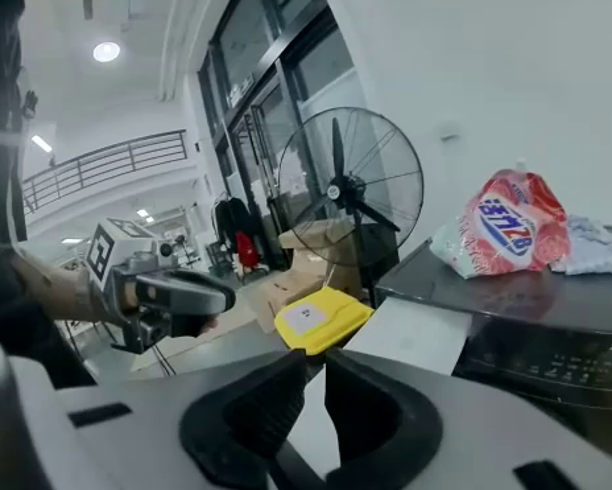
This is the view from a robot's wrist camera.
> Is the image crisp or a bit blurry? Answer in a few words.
A bit blurry
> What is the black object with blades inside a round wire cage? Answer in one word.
Fan
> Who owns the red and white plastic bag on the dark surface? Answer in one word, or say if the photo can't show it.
Unknown; the photo can't show it.
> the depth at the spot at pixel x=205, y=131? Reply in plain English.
In this image, the depth of the spot at pixel x=205, y=131 is roughly 3.43 m.
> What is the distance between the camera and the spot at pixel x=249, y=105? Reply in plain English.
The range from the camera to the spot at pixel x=249, y=105 is 2.24 m.
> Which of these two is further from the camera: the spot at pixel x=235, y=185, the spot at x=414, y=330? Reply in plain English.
From the camera's viewpoint, the farther of the spot at pixel x=235, y=185 and the spot at x=414, y=330 is the spot at pixel x=235, y=185.
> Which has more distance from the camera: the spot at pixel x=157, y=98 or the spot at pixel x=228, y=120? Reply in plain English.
Between the spot at pixel x=228, y=120 and the spot at pixel x=157, y=98, the object deeper in the scene is the spot at pixel x=157, y=98.
